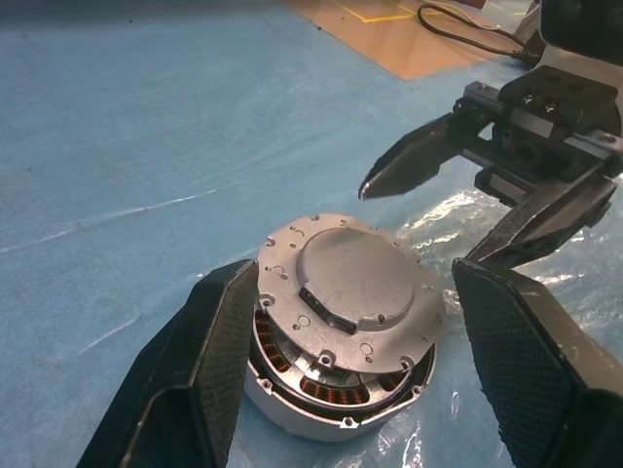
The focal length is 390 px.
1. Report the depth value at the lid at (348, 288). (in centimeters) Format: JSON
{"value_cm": 16.1}
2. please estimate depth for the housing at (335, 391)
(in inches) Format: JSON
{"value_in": 5.9}
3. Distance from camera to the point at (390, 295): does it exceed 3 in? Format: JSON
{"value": true}
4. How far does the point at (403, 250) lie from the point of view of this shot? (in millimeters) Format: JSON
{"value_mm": 191}
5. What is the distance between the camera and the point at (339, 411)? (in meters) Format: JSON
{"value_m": 0.146}
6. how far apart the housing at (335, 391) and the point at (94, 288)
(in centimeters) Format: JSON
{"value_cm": 12.9}
